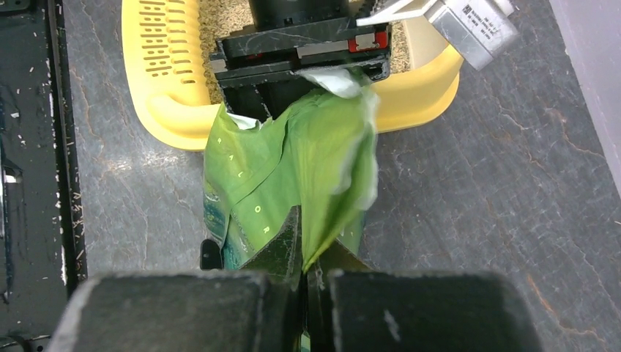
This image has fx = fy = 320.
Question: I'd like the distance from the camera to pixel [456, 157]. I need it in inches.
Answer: 16.9 in.

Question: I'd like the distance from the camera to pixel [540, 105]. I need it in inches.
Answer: 17.8 in.

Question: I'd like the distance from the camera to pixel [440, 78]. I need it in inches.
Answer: 11.3 in.

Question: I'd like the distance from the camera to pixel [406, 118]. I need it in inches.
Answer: 13.2 in.

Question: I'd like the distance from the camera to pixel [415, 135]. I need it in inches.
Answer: 16.9 in.

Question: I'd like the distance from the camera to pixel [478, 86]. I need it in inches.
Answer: 17.7 in.

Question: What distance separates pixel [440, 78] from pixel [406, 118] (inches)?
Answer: 2.3 in.

